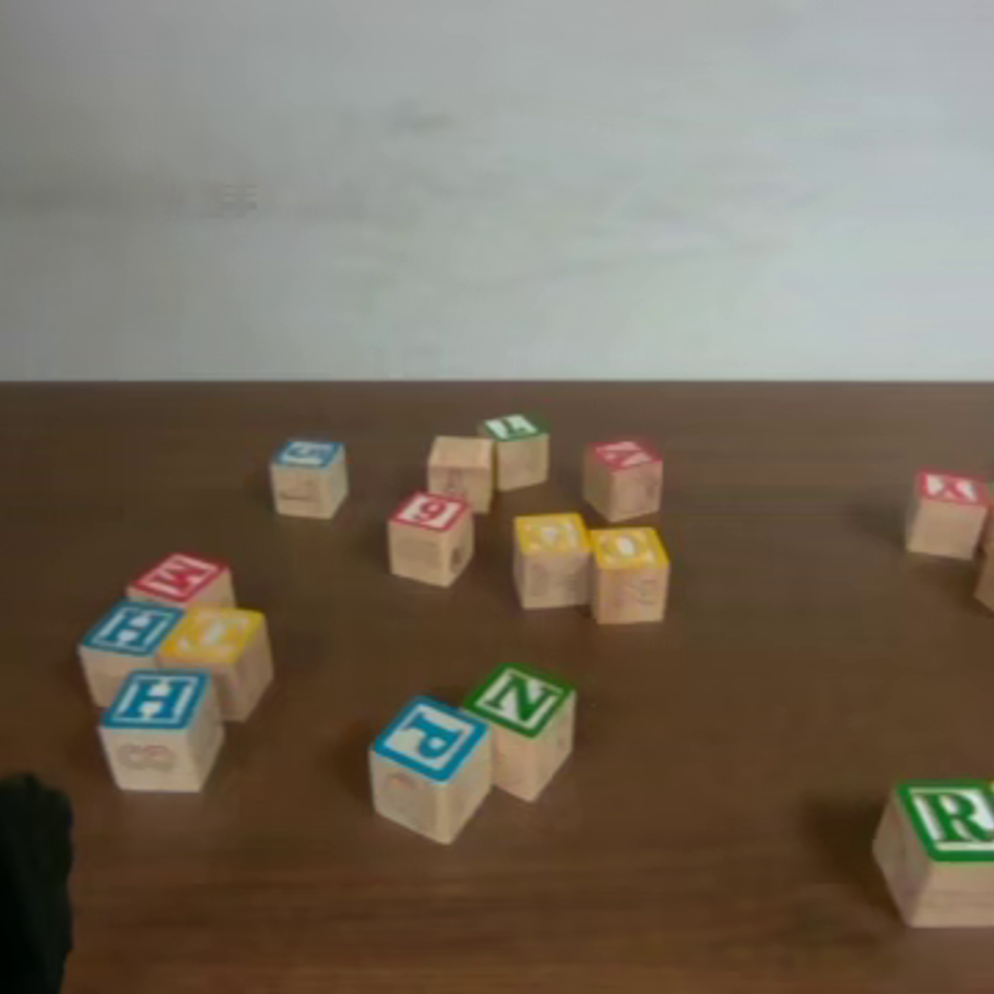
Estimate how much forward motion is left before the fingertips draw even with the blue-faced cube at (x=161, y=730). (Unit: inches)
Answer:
About 6.3 in.
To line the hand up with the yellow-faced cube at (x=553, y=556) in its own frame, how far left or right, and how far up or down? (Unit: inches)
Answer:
Right by 0.8 in, down by 4.8 in.
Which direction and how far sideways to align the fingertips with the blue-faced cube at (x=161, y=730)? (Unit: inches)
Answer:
Left by 4.5 in.
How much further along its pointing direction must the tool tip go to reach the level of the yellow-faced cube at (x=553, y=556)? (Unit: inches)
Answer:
About 10.6 in.
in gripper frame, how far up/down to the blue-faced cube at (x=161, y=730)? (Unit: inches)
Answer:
Down by 5.0 in.
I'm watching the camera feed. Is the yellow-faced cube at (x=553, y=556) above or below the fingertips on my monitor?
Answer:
Above.
